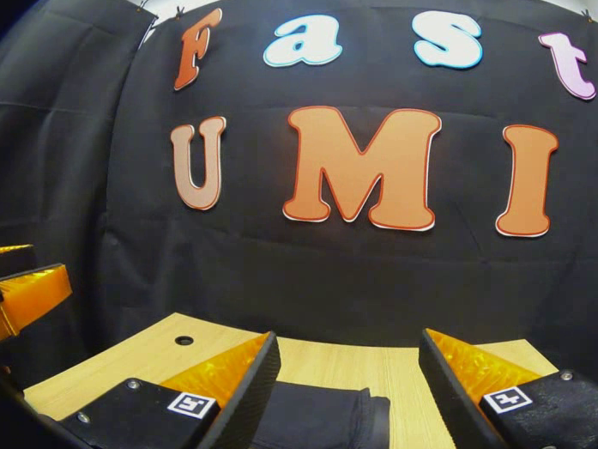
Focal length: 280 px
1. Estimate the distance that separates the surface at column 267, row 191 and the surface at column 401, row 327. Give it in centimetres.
The distance is about 53.4 cm.
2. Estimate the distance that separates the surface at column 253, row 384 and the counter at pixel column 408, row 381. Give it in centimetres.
The distance is about 57.0 cm.
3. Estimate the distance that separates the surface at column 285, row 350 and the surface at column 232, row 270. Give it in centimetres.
The distance is about 29.0 cm.
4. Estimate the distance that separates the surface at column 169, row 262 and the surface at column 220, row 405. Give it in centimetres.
The distance is about 87.6 cm.
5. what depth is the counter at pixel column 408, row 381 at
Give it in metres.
Close to 0.493 m.
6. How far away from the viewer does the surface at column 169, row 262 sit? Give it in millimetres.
Maybe 849 mm.
